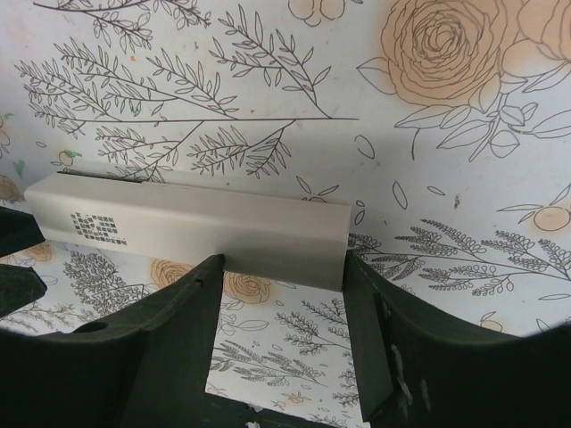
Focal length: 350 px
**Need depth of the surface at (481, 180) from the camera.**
13.0 centimeters

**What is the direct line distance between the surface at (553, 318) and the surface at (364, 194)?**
9.9 centimeters

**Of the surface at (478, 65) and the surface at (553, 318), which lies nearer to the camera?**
The surface at (478, 65)

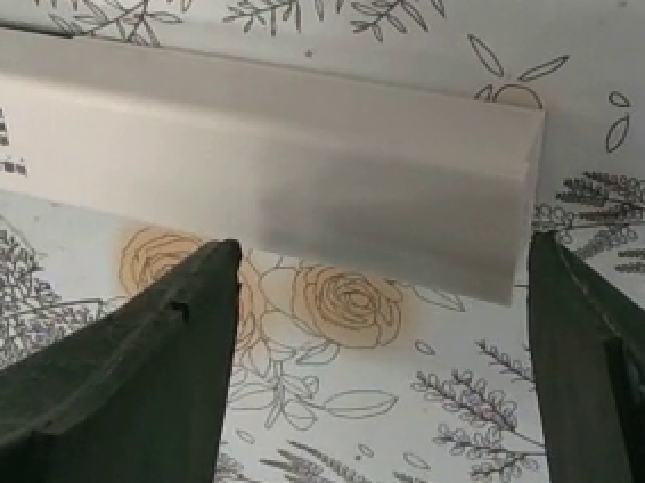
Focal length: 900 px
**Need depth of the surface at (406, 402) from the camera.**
21.6 centimeters

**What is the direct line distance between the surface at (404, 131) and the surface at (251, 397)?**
10.7 centimeters

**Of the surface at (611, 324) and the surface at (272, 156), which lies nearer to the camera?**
The surface at (611, 324)

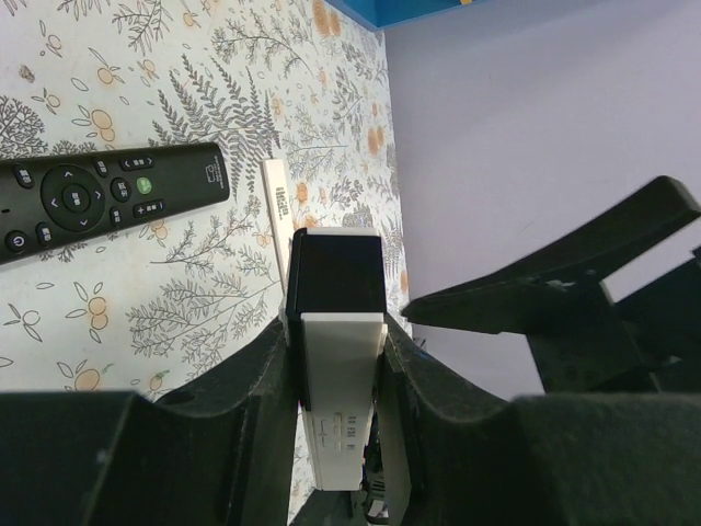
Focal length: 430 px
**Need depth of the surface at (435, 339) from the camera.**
81.2 centimeters

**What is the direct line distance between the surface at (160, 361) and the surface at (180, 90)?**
16.8 centimeters

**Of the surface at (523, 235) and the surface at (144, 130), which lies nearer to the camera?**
The surface at (144, 130)

